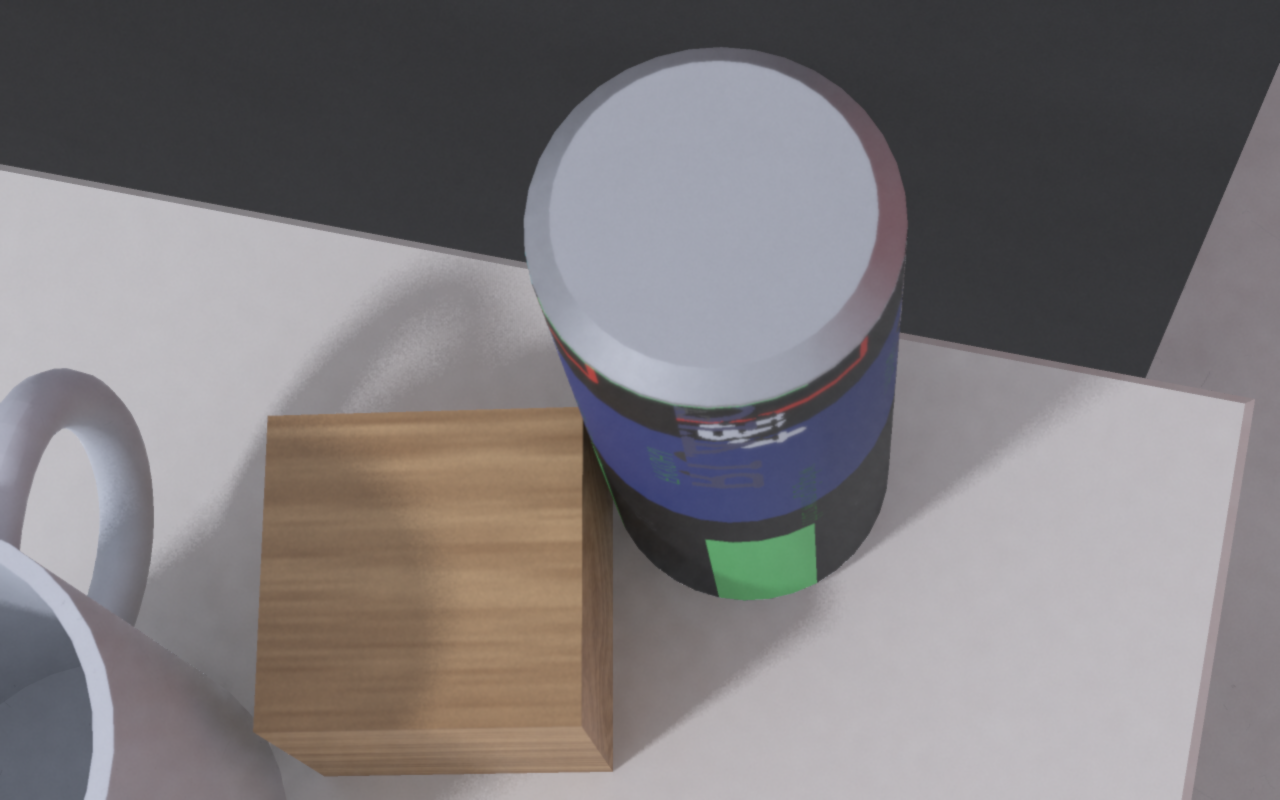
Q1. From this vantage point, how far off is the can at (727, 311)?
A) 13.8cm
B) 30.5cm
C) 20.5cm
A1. B

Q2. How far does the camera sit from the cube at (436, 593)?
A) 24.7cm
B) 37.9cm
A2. B

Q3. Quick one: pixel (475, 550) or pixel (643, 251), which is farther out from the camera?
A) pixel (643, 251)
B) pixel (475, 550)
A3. B

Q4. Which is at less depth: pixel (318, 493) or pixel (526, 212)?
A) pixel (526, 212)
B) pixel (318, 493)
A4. A

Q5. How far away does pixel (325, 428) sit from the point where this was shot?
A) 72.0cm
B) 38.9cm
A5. B

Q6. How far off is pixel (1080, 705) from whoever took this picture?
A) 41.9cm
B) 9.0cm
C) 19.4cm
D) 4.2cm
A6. A

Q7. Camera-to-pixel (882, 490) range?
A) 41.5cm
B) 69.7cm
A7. A

